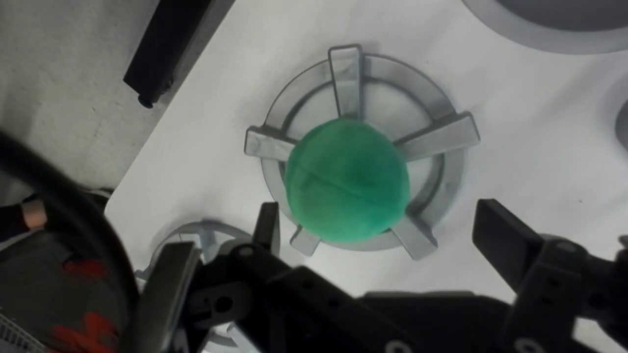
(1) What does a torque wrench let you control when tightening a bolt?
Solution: The tightening force, or torque
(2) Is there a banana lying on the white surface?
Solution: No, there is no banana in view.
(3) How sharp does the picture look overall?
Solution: Slightly soft and blurry
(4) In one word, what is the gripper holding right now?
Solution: Nothing
(5) Depth estimate for the spot at pixel (x=320, y=106), please. Reply in plain English.
Solution: Somewhere near 0.237 metres.
(6) Give the depth of the stove plate at (x=441, y=138) relative to the camera. Reply in plain English.
Solution: About 0.214 metres.
